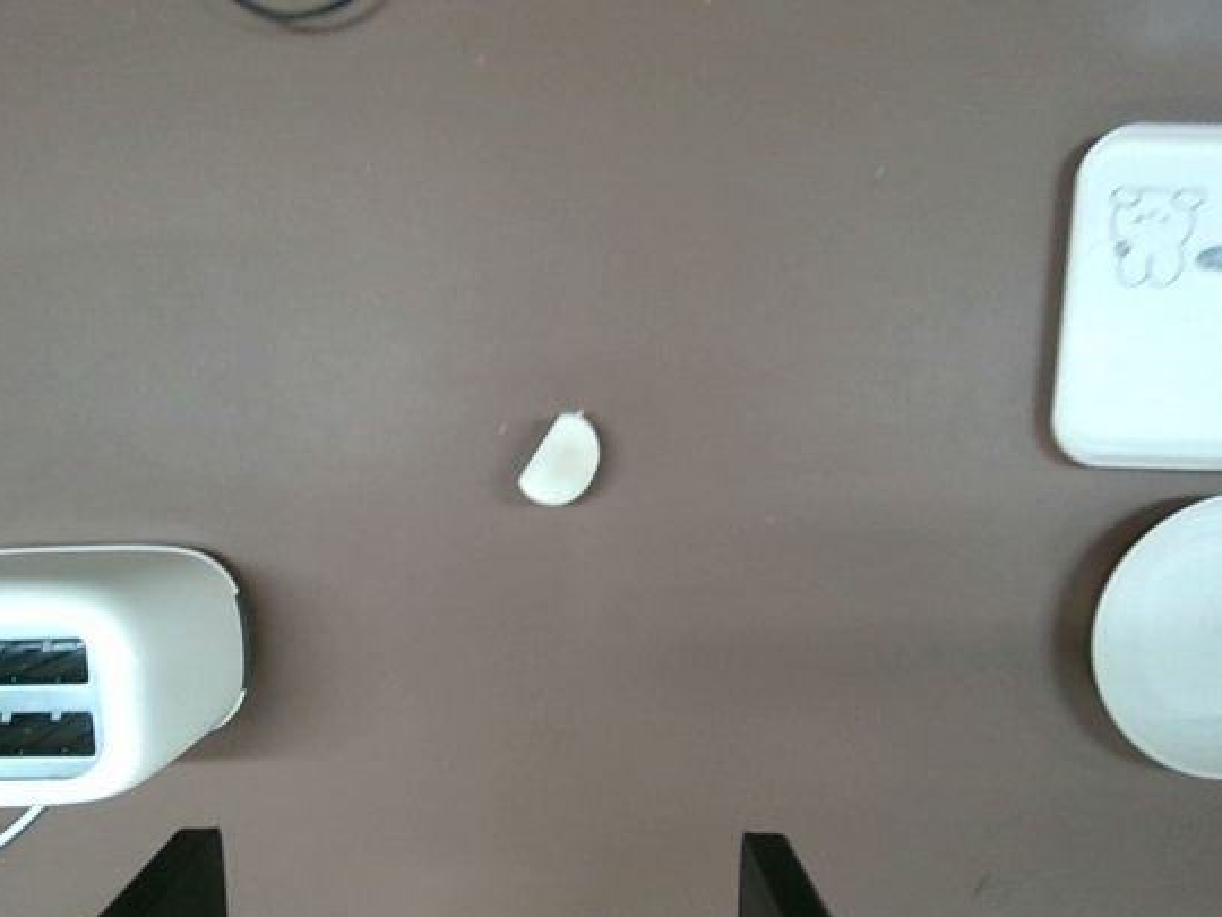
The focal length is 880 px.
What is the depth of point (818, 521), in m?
0.613
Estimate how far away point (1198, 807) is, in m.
0.629
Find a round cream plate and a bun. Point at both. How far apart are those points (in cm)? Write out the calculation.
Round cream plate: pixel (1186, 671), depth ~ 61.2 cm
Bun: pixel (562, 458), depth ~ 58.9 cm
Gap across the image ~ 46.5 cm
Depth gap = 61.2 - 58.9 = 2.3 cm
Total distance = sqrt(gap across the image**2 + depth gap**2) = sqrt(46.5**2 + 2.3**2) = 46.6 cm
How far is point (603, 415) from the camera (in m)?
0.608
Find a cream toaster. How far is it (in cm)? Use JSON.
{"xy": [23, 705], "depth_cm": 49.7}
